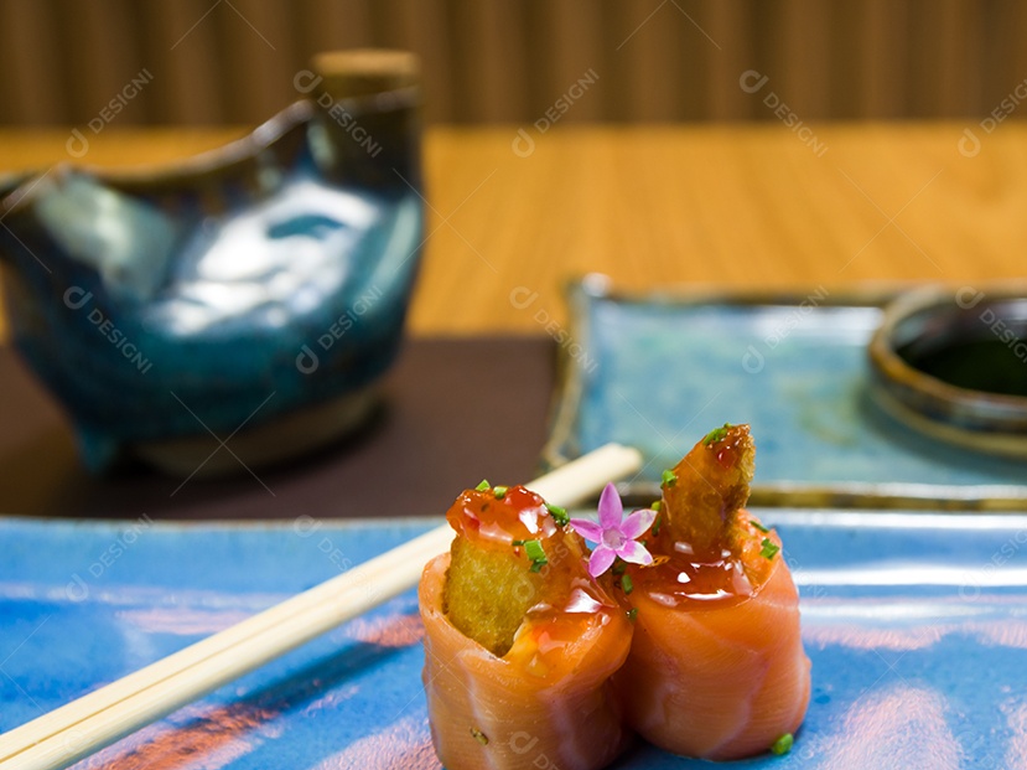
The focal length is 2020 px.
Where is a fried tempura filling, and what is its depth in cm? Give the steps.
Position in the image: (504, 563)
Opposite edges: (483, 646), (523, 487)
Span in pixels = √((523 - 483)² + (646 - 487)²) = 164 px
Physical span ≈ 2.7 cm
Distance from the camera = focal length × physical span / span in pixels = 2020 × 2.7 / 164 = 33.3 cm
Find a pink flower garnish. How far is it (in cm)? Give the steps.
Position in the image: (615, 533)
Opposite edges: (606, 570), (612, 484)
Span in pixels = √((612 - 606)² + (570 - 484)²) = 86 px
Physical span ≈ 1.4 cm
Distance from the camera = focal length × physical span / span in pixels = 2020 × 1.4 / 86 = 32.9 cm
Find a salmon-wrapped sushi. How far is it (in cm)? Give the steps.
Position in the image: (712, 615)
Opposite edges: (706, 435), (717, 759)
Span in pixels = √((717 - 706)² + (759 - 435)²) = 324 px
Physical span ≈ 5.5 cm
Distance from the camera = focal length × physical span / span in pixels = 2020 × 5.5 / 324 = 34.3 cm
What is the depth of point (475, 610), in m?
0.334
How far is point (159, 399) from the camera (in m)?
0.440
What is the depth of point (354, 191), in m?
0.477
